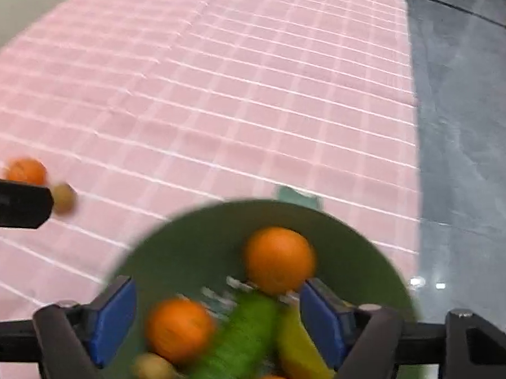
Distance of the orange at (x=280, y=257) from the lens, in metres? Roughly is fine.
0.27 metres
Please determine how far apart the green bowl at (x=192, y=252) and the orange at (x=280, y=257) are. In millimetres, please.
62 millimetres
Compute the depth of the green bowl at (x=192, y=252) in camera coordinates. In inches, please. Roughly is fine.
11 inches
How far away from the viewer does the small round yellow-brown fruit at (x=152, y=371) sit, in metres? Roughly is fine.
0.24 metres
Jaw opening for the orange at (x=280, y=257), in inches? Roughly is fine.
2 inches
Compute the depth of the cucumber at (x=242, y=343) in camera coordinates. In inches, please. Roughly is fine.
10 inches
